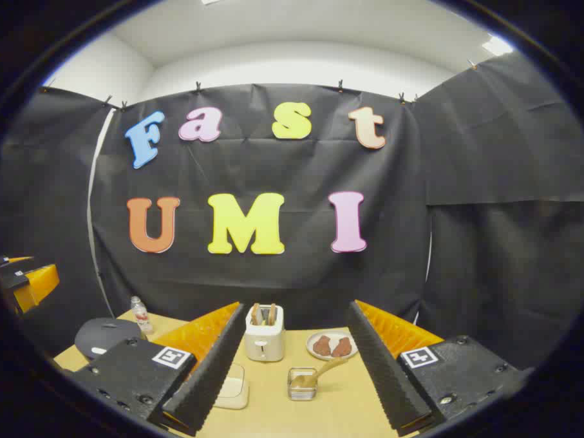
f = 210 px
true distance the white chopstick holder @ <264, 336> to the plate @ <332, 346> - 10.5 in
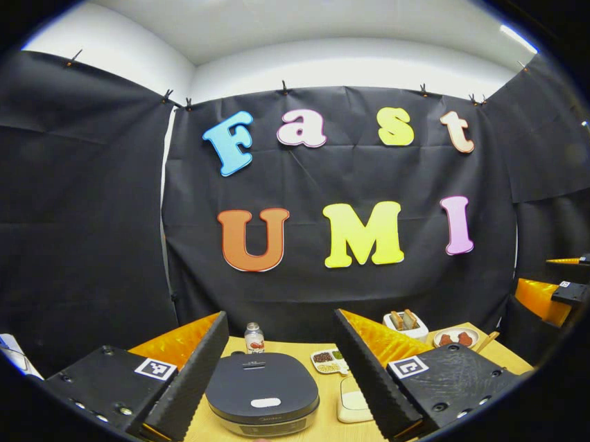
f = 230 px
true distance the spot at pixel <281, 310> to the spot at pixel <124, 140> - 42.4 in
